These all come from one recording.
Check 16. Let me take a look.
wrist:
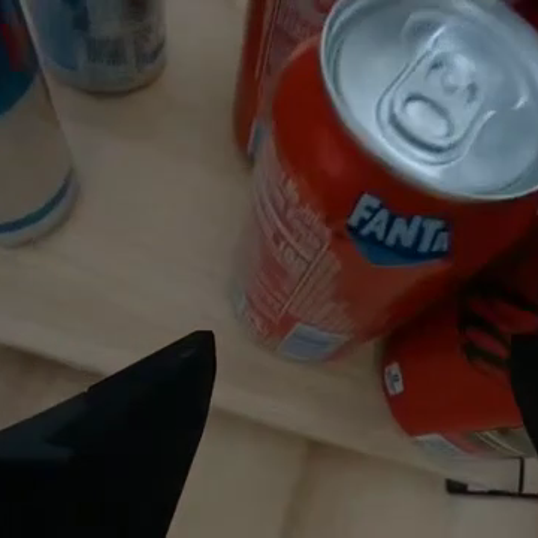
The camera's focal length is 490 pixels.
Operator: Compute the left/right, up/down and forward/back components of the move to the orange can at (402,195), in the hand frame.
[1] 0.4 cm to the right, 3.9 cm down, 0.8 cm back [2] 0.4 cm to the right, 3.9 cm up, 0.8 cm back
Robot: [2] 0.4 cm to the right, 3.9 cm up, 0.8 cm back
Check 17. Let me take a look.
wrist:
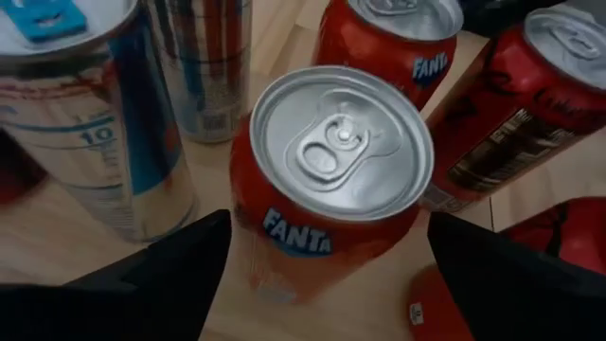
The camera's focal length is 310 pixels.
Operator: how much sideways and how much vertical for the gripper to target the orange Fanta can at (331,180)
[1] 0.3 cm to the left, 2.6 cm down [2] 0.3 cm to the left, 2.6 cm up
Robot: [2] 0.3 cm to the left, 2.6 cm up
